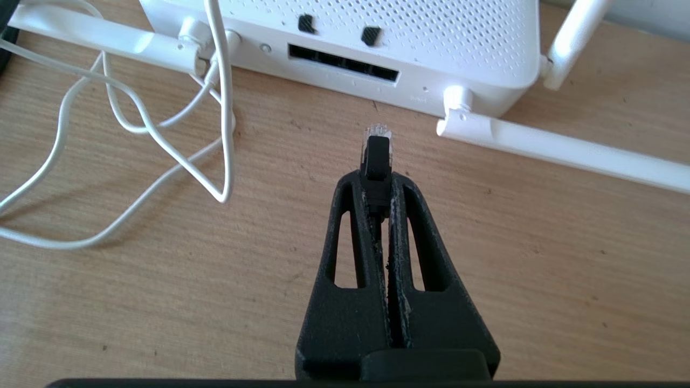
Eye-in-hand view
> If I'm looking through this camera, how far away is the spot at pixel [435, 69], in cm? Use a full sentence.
In this image, the depth of the spot at pixel [435, 69] is roughly 16.5 cm.
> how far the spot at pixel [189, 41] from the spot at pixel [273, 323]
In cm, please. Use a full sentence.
A string stretched from the spot at pixel [189, 41] to the spot at pixel [273, 323] would measure 13.3 cm.
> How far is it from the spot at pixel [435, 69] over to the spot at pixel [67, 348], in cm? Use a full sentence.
The vector from the spot at pixel [435, 69] to the spot at pixel [67, 348] has a length of 19.5 cm.
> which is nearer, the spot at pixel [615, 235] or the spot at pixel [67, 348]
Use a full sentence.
Of the spot at pixel [615, 235] and the spot at pixel [67, 348], the lower depth value goes to the spot at pixel [67, 348].
